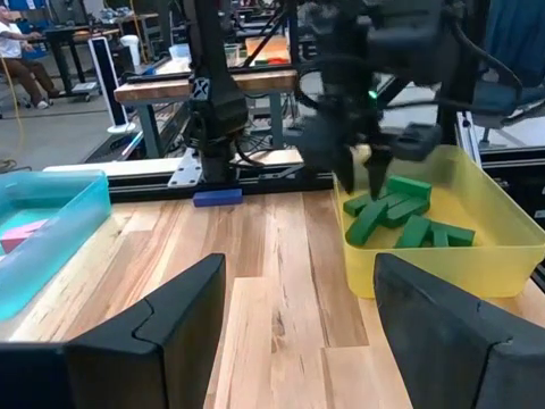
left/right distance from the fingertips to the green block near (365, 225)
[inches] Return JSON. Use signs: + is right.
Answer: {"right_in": 4.2}
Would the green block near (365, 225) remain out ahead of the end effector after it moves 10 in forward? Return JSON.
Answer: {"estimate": true}
